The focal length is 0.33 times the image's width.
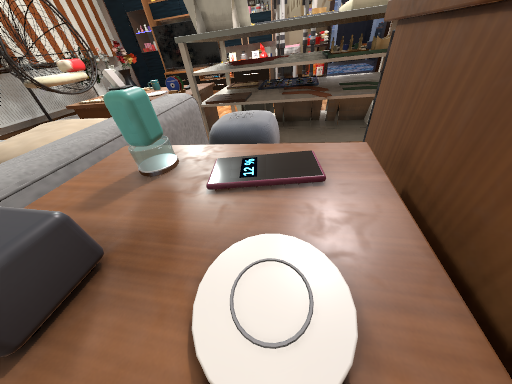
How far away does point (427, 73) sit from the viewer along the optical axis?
22.1cm

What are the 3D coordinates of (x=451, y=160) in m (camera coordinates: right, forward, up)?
(0.191, 0.181, 0.031)

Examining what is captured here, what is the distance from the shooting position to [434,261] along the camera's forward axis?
0.134m

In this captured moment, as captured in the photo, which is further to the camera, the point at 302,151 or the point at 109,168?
the point at 109,168

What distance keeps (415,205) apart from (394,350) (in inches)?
7.70

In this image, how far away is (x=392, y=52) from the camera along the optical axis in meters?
0.309

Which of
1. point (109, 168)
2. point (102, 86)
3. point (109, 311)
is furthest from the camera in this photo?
point (102, 86)

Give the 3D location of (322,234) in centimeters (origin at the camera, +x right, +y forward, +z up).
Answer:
(5.8, 16.2, -3.7)

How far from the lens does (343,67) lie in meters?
4.770

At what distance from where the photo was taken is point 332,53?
43.95 inches

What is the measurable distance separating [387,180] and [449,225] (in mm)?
67

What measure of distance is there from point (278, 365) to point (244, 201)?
5.52 inches

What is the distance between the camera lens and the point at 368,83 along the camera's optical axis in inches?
55.11

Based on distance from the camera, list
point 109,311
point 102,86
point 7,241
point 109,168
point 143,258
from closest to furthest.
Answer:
point 7,241
point 109,311
point 143,258
point 109,168
point 102,86

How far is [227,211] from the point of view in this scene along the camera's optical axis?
0.198 metres

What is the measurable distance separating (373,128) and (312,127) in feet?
4.620

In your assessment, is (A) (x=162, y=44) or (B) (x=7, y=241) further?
(A) (x=162, y=44)

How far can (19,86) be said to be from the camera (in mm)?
2779

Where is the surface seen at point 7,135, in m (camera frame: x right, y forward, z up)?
(-3.687, 2.750, 0.838)

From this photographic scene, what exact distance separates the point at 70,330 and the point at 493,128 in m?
0.339

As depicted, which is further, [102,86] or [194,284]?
[102,86]

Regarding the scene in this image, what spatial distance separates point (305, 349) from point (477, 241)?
0.561ft

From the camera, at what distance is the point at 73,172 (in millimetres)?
335
